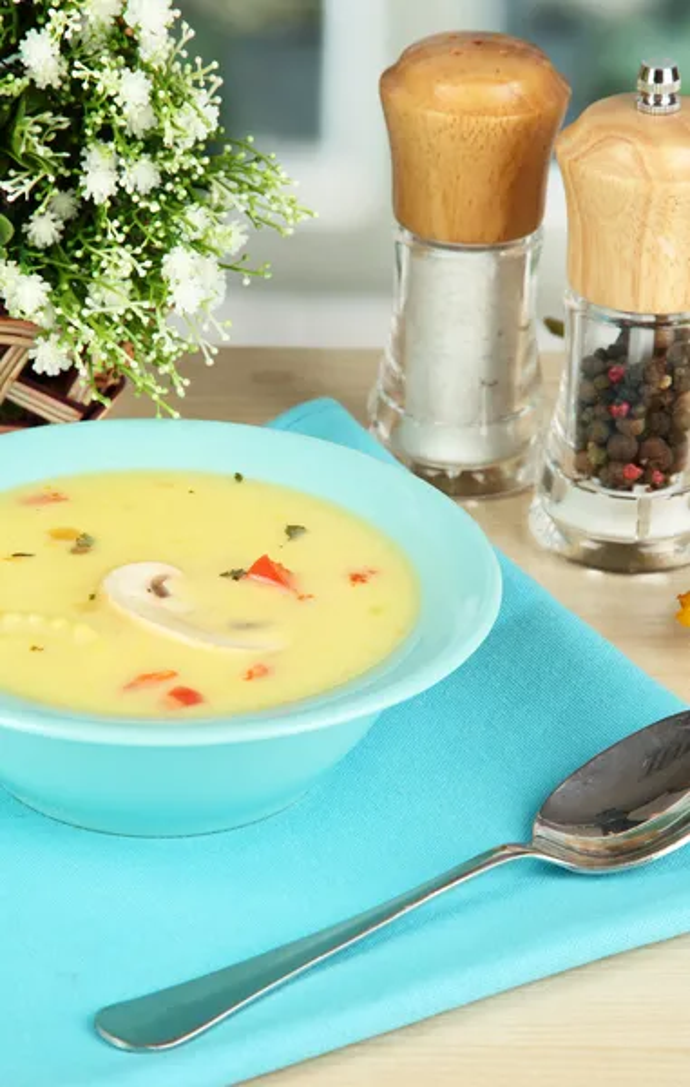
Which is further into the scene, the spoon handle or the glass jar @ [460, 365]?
the glass jar
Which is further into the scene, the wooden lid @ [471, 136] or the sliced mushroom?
the wooden lid
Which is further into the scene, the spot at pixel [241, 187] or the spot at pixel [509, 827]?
the spot at pixel [241, 187]
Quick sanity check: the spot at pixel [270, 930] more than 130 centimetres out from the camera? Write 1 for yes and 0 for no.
0
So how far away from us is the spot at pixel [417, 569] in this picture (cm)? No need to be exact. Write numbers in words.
sixty-six centimetres
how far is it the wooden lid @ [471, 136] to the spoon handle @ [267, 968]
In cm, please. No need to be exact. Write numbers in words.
twenty-eight centimetres
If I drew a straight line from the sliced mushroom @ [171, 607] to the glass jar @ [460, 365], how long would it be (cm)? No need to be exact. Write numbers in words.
nineteen centimetres
